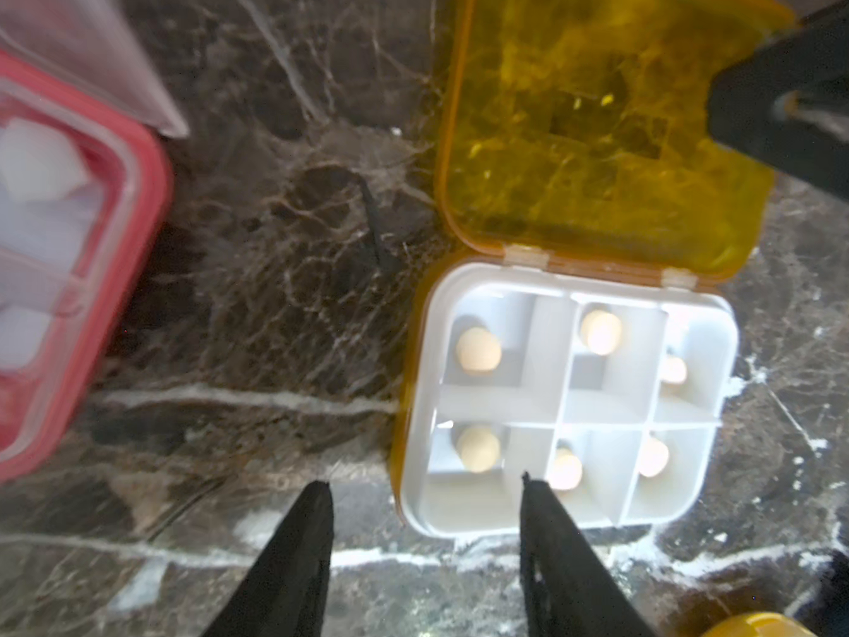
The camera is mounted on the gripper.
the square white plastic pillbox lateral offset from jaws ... right: 3 cm
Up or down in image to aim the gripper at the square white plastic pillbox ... up
